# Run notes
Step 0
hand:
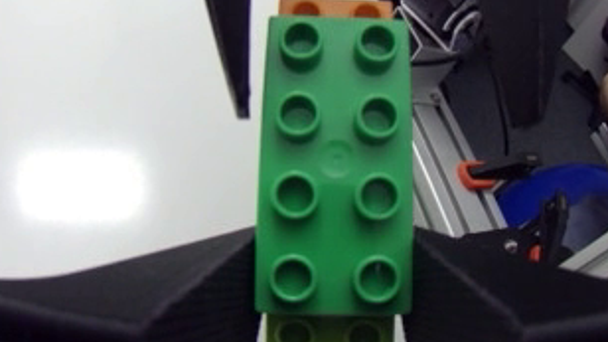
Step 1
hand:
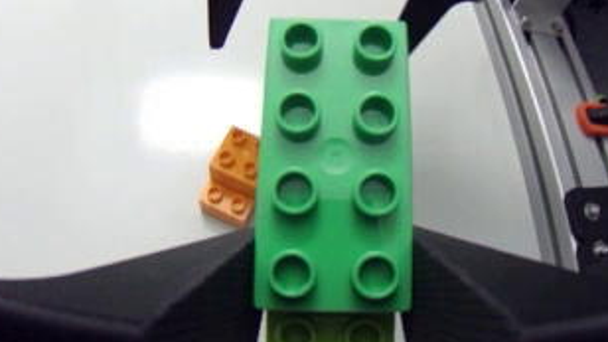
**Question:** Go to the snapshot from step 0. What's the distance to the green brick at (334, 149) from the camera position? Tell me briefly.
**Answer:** The green brick at (334, 149) has a depth from the camera of 9.2 cm.

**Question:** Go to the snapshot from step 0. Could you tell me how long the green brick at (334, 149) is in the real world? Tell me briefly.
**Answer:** The longest visible dimension of the green brick at (334, 149) is 6.4 cm.

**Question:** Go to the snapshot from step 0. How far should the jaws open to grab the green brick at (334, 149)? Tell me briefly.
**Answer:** From the image, the width of the green brick at (334, 149) is estimated at 3.1 cm.

